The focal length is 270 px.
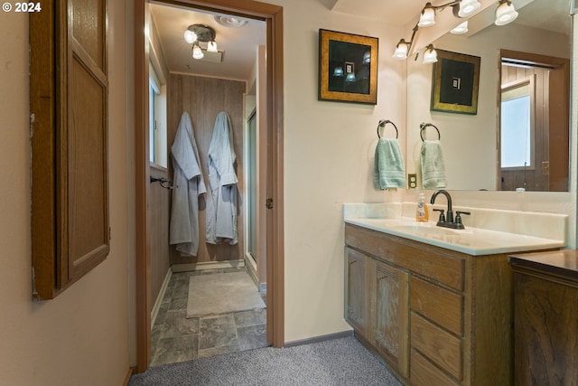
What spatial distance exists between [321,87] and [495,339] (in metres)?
1.61

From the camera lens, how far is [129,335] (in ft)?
5.12

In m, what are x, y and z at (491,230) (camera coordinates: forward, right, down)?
(1.45, 1.08, 0.20)

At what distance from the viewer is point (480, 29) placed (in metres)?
1.56

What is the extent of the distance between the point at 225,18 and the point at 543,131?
7.28 feet

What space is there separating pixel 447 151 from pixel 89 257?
6.50 ft

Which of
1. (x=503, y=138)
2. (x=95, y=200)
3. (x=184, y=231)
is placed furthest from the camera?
(x=184, y=231)

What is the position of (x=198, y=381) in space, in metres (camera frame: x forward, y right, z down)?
(1.50, -0.50, 1.03)

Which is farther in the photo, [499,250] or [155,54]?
[155,54]

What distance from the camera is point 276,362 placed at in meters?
1.66

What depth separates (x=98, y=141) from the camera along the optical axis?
3.22 feet

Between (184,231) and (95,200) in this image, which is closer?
(95,200)

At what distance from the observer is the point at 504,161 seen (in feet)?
4.73

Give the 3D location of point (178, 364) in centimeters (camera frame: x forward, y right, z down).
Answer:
(164, -66, 103)

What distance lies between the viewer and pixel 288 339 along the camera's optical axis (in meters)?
1.83

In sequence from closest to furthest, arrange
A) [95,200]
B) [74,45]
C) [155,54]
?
[74,45] → [95,200] → [155,54]

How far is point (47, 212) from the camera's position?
652 mm

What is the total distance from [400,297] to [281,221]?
0.82m

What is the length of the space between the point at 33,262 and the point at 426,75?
7.40 ft

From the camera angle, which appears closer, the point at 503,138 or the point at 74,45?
the point at 74,45

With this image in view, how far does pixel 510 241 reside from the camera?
116 centimetres

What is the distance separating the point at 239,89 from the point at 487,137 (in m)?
2.84

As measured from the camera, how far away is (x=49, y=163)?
65cm
